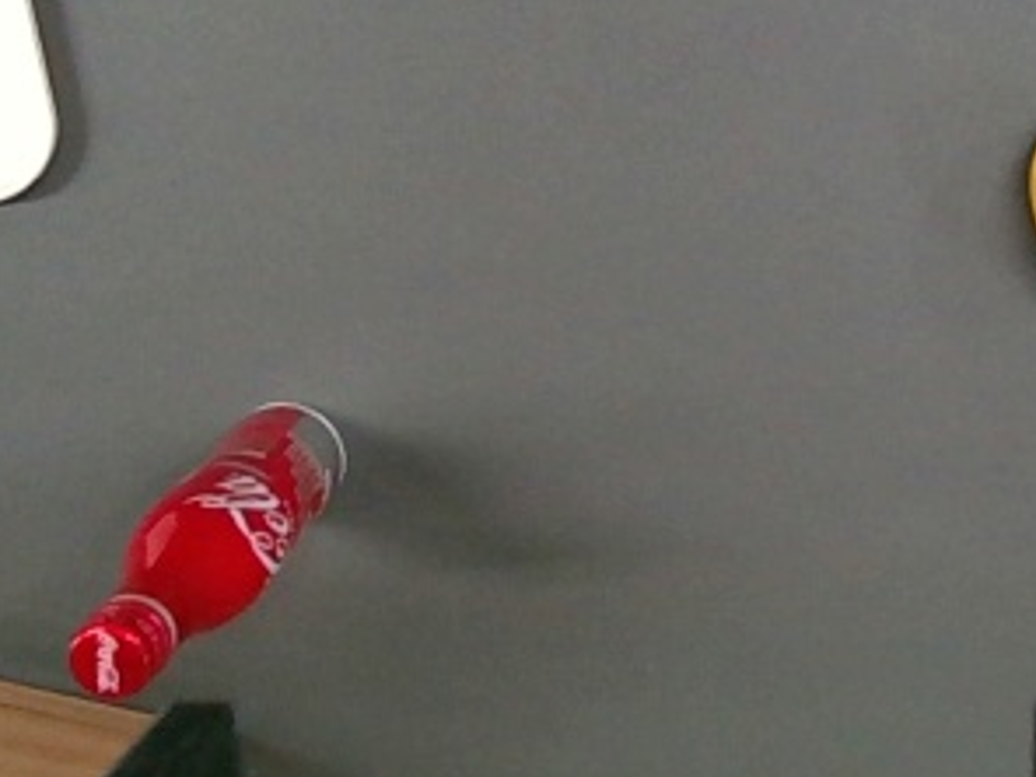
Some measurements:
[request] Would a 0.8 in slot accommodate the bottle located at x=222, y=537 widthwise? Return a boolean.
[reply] False
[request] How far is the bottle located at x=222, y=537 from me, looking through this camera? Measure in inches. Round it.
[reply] 20
